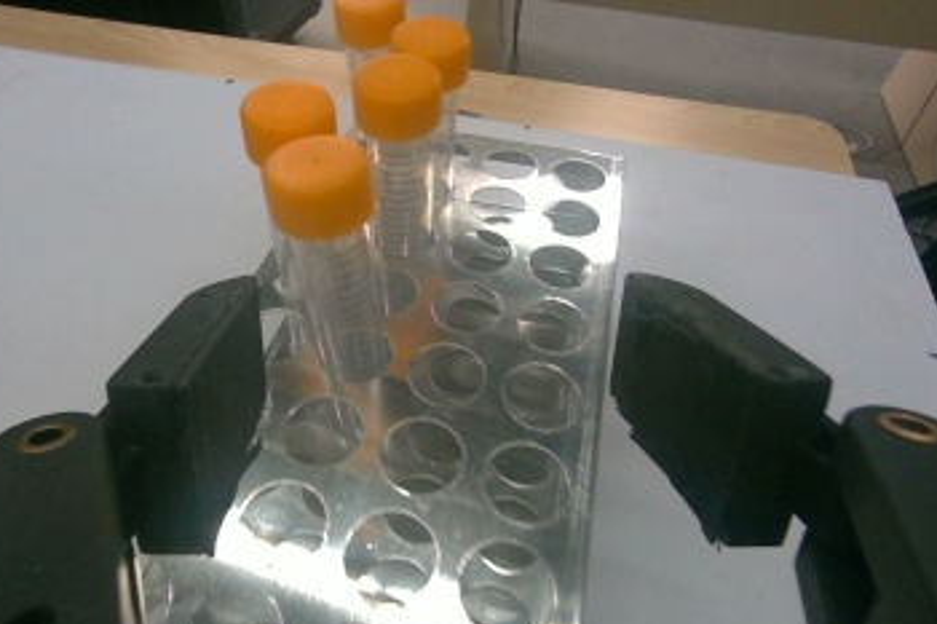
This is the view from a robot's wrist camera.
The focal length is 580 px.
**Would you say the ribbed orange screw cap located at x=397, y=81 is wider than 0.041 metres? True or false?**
false

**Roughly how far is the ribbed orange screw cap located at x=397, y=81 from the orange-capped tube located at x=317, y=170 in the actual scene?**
approx. 0.041 metres

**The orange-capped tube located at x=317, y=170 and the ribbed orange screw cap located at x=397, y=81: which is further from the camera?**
the ribbed orange screw cap

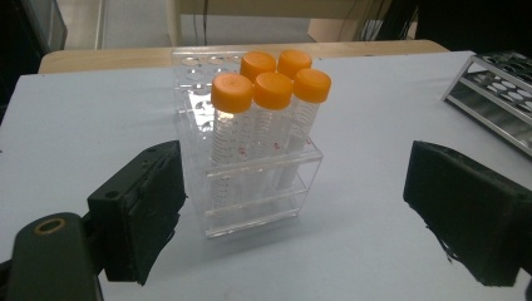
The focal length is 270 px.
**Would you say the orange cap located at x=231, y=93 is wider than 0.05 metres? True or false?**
false

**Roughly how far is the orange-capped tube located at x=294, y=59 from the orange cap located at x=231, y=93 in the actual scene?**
approx. 0.055 metres

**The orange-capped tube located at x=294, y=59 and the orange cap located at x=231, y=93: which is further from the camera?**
the orange-capped tube

